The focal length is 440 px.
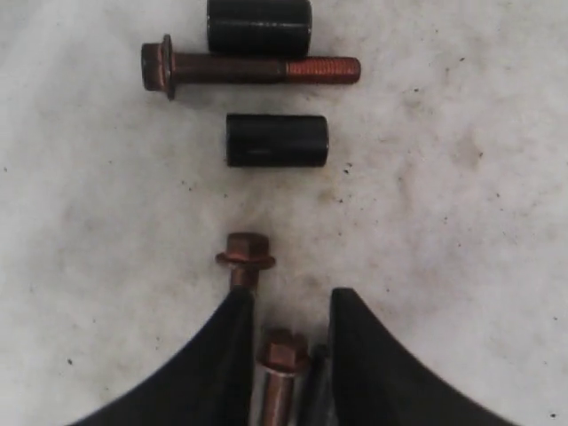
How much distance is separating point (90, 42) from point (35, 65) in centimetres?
2.0

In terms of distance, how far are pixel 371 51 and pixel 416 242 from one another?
73mm

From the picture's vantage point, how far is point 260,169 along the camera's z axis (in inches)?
6.23

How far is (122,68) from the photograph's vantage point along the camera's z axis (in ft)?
0.50

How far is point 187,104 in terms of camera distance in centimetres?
15.5

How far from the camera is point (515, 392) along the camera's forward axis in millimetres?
169

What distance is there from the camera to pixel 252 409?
0.16 meters

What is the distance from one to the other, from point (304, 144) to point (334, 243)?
41 millimetres

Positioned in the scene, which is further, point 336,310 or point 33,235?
point 33,235

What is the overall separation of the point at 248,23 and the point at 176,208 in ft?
0.22

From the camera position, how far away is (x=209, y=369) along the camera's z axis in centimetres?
7.6

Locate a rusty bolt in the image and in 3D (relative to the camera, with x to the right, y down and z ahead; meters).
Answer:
[282, 354], at (-0.001, 0.053, 0.146)

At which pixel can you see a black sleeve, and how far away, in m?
[277,138], 0.143 m

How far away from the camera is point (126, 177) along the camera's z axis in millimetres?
154

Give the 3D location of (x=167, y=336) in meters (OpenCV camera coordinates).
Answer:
(-0.041, 0.050, 0.156)

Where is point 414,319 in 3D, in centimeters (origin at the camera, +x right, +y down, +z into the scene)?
(4.8, 4.7, 16.5)

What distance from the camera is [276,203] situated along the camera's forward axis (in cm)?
15.9
